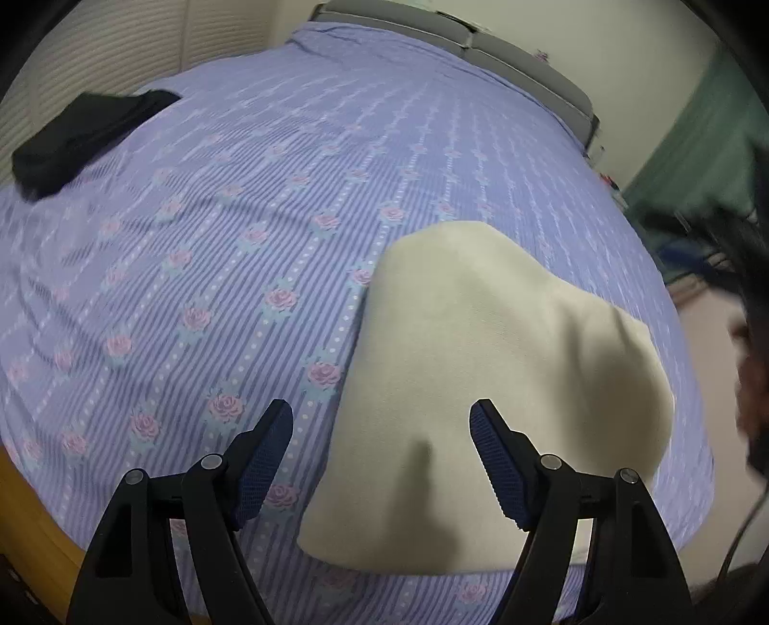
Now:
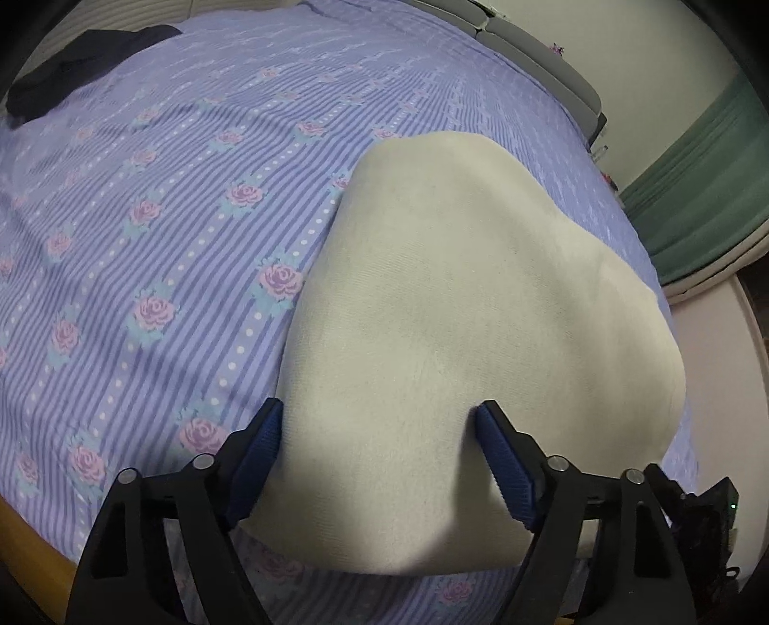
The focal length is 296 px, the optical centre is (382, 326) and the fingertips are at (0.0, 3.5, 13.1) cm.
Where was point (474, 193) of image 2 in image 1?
[474, 289]
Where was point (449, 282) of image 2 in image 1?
[456, 371]
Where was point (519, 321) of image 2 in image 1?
[509, 391]
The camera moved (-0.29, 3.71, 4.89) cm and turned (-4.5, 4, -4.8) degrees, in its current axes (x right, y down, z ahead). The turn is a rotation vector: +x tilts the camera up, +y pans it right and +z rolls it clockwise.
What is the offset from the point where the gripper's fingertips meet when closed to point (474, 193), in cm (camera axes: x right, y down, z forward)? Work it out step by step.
Same point in image 1: (474, 289)
Lens distortion: too large to triangulate
Depth by eye ≈ 13.8 cm
Right of the camera ≈ 4.8 cm
Down from the camera ≈ -7.0 cm
Offset = (right, down, depth) - fingertips = (4.8, -7.0, 13.8) - (0.0, 3.5, 13.1) = (4.8, -10.5, 0.7) cm
Would closing now pinch that exact spot? no
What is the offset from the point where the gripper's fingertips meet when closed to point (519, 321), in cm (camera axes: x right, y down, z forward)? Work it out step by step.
Same point in image 1: (509, 391)
Lens distortion: too large to triangulate
Depth by eye ≈ 12.9 cm
Right of the camera ≈ 6.5 cm
Down from the camera ≈ -0.2 cm
Offset = (right, down, depth) - fingertips = (6.5, -0.2, 12.9) - (0.0, 3.5, 13.1) = (6.5, -3.7, -0.2) cm
Would closing now pinch that exact spot? no
